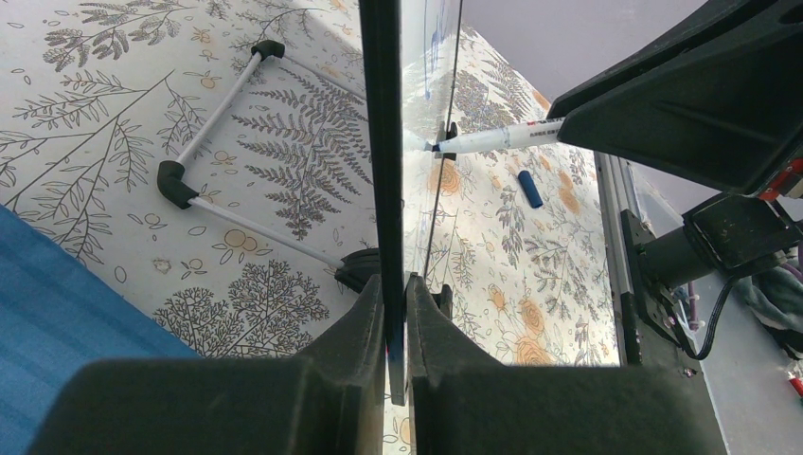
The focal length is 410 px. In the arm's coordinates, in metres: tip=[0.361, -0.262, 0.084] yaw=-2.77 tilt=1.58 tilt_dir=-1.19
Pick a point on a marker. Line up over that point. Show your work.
Marker: at (533, 133)
Where the gripper would land: (309, 357)
Offset right in the picture ~ 0.037 m
Offset up in the picture ~ 0.064 m
Picture right, in the arm's axes = (cos(yaw), sin(yaw)) = (cos(-2.77), sin(-2.77)) = (-0.932, -0.363)
Picture up, in the arm's axes = (-sin(yaw), cos(yaw)) = (0.363, -0.932)
Move = offset right * picture right + offset up * picture up = 0.037 * (-0.932, -0.363) + 0.064 * (0.363, -0.932) = (-0.011, -0.073) m
Target = tip + move = (0.361, -0.262) + (-0.011, -0.073) = (0.350, -0.335) m
Length of the move = sqrt((-0.011)**2 + (-0.073)**2) = 0.074 m
Lined up before the move (within 0.02 m)? 0.074 >= 0.02, so no
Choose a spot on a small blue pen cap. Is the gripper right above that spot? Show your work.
Small blue pen cap: at (526, 179)
Where the gripper would land: (309, 357)
Offset right in the picture ~ 0.207 m
Offset up in the picture ~ 0.249 m
Picture right, in the arm's axes = (cos(yaw), sin(yaw)) = (cos(-2.77), sin(-2.77)) = (-0.932, -0.363)
Picture up, in the arm's axes = (-sin(yaw), cos(yaw)) = (0.363, -0.932)
Move = offset right * picture right + offset up * picture up = 0.207 * (-0.932, -0.363) + 0.249 * (0.363, -0.932) = (-0.103, -0.307) m
Target = tip + move = (0.361, -0.262) + (-0.103, -0.307) = (0.258, -0.569) m
Length of the move = sqrt((-0.103)**2 + (-0.307)**2) = 0.324 m
Lined up (within 0.02 m)? 0.324 >= 0.02, so no
